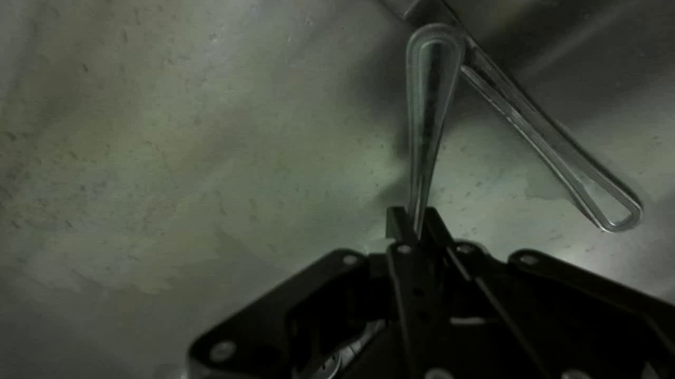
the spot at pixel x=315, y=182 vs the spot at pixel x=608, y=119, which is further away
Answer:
The spot at pixel x=315, y=182
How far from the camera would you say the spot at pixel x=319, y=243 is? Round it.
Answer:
Approximately 0.23 m
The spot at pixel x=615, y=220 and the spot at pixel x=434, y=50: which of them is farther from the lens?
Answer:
The spot at pixel x=615, y=220
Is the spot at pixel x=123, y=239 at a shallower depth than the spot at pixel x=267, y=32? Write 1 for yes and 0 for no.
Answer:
0
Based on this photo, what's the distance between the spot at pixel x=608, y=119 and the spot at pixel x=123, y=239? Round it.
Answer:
Approximately 0.28 m
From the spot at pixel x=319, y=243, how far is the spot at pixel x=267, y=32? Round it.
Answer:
Approximately 0.12 m
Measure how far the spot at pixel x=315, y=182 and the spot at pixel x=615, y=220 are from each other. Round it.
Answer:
Approximately 0.15 m
